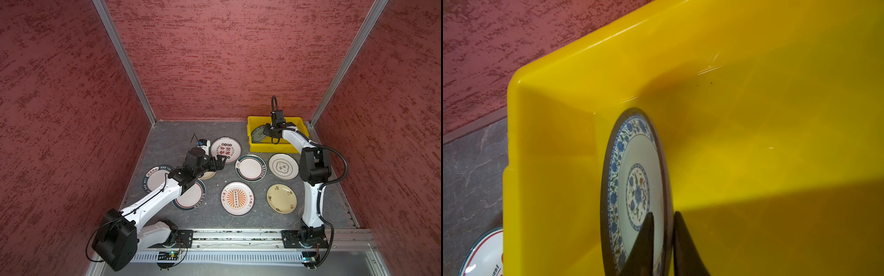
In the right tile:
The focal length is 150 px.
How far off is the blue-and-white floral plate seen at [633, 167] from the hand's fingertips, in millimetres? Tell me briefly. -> From the fingertips, the distance to the blue-and-white floral plate seen at [633, 167] comes to 50mm.
